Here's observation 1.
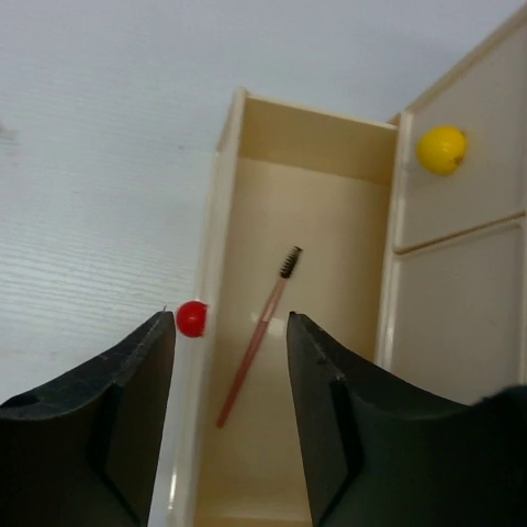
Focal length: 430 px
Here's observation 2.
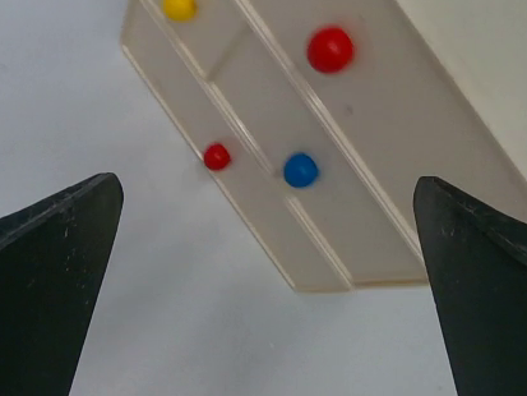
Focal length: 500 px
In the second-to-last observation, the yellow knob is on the right.
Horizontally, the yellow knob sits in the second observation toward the left.
